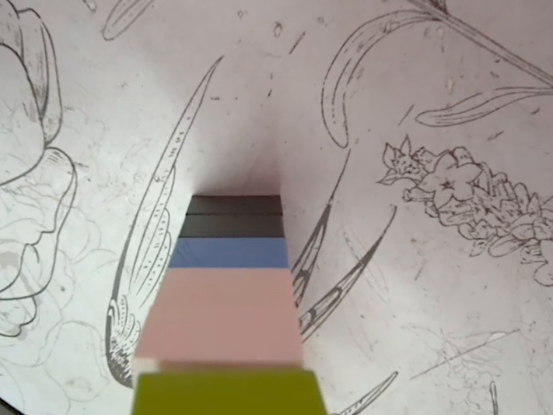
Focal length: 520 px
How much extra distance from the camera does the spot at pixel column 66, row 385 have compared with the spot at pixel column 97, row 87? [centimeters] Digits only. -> 3.3
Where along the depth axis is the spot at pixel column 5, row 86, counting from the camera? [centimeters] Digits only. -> 17.1
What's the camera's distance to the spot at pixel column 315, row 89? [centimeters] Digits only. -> 17.6
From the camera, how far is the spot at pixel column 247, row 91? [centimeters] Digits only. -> 17.6
